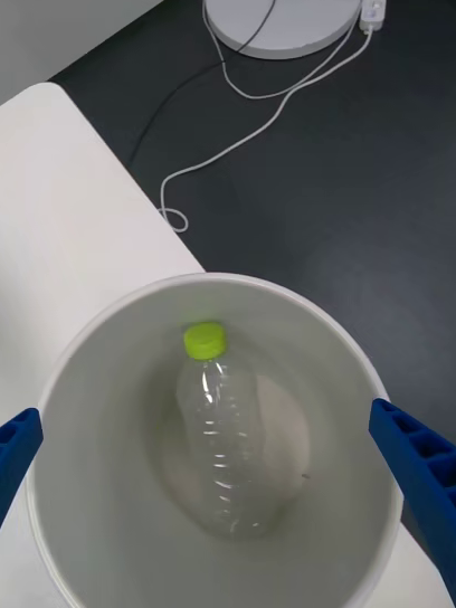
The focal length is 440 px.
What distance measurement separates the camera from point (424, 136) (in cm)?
139.0

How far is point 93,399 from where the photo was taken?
12.16 inches

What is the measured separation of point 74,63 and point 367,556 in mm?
1865

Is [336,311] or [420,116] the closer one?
[336,311]

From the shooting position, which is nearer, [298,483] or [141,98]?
[298,483]

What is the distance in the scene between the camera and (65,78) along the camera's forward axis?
160.1 cm

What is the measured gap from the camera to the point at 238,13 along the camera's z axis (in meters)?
1.555

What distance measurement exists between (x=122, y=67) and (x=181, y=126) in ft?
1.248

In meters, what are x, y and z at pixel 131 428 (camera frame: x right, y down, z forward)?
(-0.085, 0.109, 0.385)

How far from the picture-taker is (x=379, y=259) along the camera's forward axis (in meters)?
1.280

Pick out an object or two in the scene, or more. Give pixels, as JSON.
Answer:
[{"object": "plastic bottle", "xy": [222, 443]}]

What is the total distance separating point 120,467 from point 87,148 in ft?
1.414

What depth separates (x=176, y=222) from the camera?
54.12 inches

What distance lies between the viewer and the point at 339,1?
59.99 inches

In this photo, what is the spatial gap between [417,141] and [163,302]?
1.370 meters

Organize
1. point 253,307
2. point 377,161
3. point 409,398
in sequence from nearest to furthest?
1. point 253,307
2. point 409,398
3. point 377,161

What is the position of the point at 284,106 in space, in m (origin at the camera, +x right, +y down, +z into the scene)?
(0.191, -0.668, 1.470)

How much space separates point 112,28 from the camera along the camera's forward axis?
161.2cm
